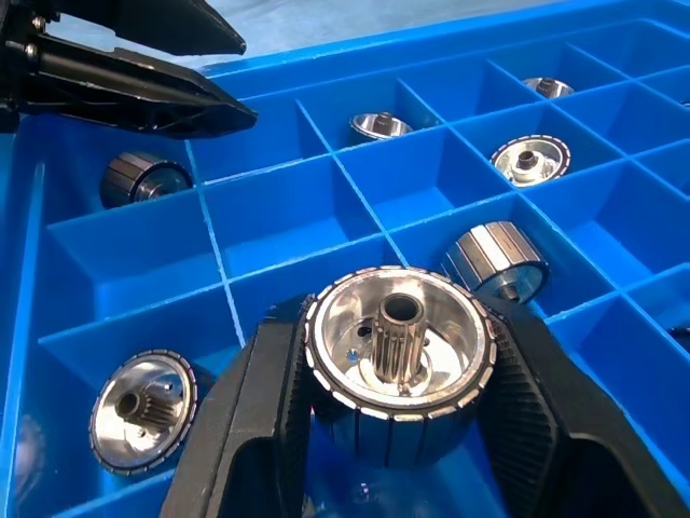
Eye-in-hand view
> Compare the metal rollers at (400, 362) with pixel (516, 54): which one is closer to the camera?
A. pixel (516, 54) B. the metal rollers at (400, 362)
B.
